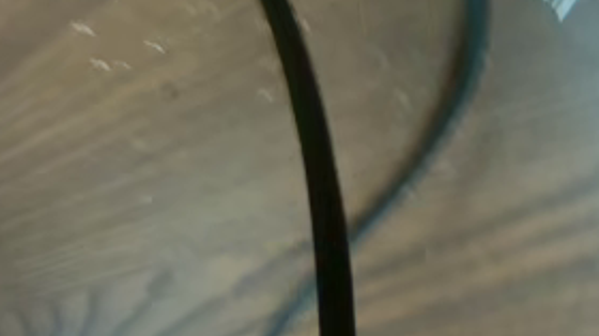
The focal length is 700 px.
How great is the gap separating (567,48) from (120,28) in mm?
104

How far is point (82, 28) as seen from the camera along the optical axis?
6.90 inches

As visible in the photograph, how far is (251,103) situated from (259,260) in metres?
0.064

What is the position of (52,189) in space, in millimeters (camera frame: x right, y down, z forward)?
(-80, 7, 234)

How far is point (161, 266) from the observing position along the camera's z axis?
244 millimetres

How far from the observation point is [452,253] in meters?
0.184

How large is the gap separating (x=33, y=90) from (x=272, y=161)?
0.072 meters

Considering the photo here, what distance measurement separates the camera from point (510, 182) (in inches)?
6.27

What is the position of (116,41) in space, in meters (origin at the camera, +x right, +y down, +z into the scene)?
(-0.045, -0.031, 0.174)

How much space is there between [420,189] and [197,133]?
6.1 centimetres

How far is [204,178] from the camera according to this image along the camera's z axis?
201 millimetres

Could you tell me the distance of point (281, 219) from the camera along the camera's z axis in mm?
201

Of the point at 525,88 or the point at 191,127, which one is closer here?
the point at 525,88

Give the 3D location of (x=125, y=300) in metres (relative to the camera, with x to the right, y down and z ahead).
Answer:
(-0.066, 0.050, 0.272)

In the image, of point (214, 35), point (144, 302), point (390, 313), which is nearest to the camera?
point (214, 35)

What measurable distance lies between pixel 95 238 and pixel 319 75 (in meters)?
0.125

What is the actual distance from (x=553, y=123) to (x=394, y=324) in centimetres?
9.7

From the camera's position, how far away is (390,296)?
208 millimetres

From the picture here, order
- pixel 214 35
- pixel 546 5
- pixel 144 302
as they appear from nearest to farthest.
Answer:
pixel 546 5, pixel 214 35, pixel 144 302

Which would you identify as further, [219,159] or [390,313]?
[390,313]

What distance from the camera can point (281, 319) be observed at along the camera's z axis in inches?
9.44

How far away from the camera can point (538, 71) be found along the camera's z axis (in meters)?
0.136

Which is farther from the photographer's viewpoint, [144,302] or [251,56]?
[144,302]
